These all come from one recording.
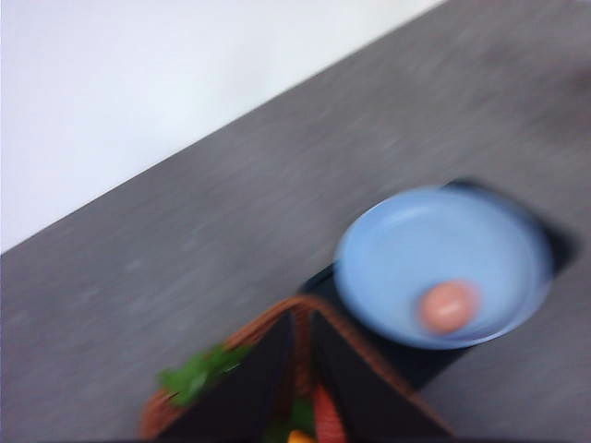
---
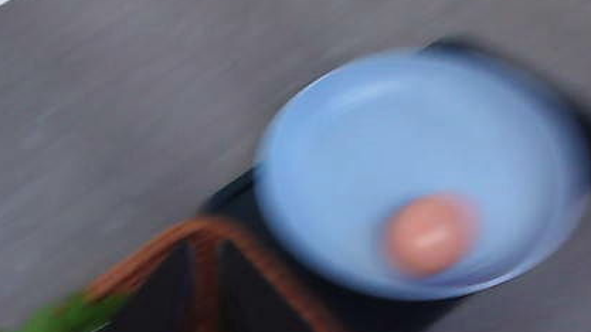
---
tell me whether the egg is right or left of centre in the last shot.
Right

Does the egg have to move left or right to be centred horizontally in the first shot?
Left

